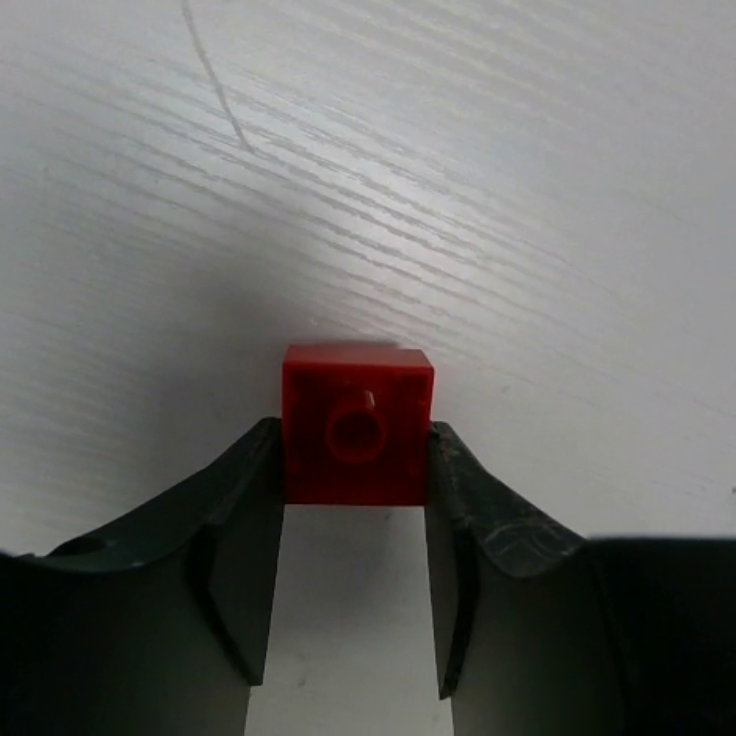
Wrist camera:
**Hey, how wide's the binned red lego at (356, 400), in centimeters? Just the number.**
3.2

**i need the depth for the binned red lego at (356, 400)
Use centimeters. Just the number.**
13.1

